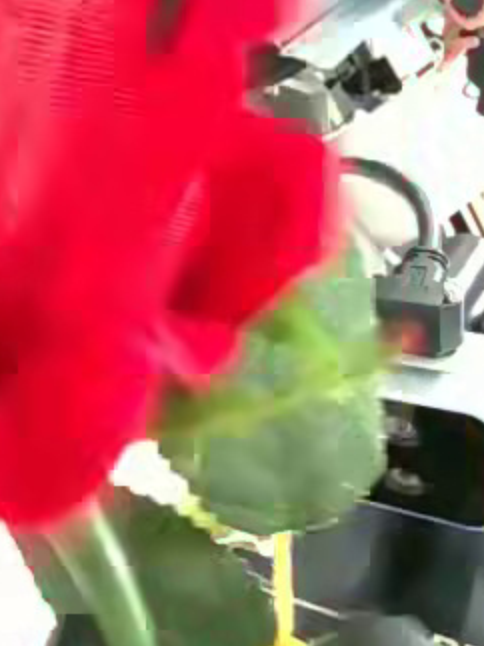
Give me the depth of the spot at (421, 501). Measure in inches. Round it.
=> 7 in
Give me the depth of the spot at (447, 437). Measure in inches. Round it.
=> 7 in
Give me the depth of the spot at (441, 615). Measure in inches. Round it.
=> 8 in
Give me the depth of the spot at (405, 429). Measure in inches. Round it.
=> 7 in
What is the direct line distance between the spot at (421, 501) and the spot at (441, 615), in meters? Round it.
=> 0.03 m
